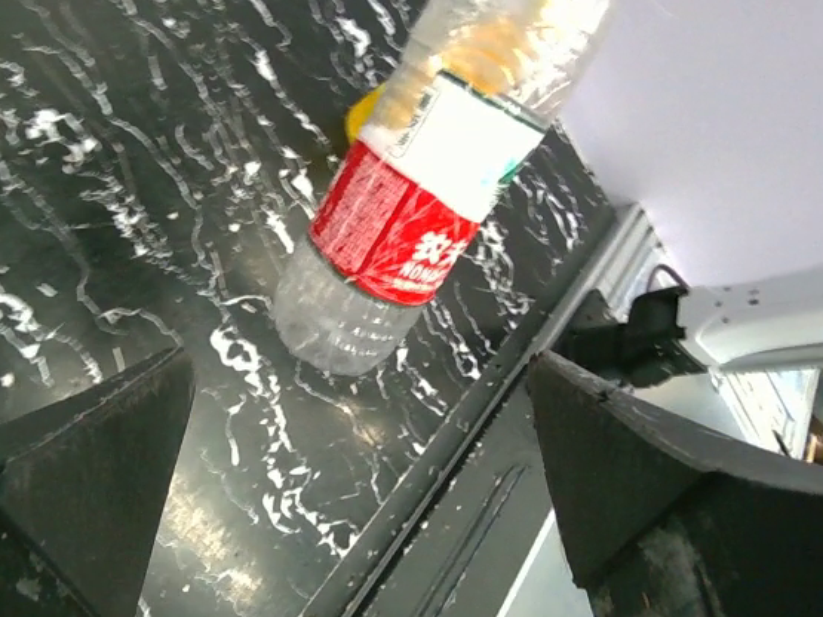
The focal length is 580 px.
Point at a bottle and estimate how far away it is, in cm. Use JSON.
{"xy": [501, 40], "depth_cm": 18.5}
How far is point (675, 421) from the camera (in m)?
0.097
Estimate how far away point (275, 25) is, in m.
0.525
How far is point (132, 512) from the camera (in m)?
0.113
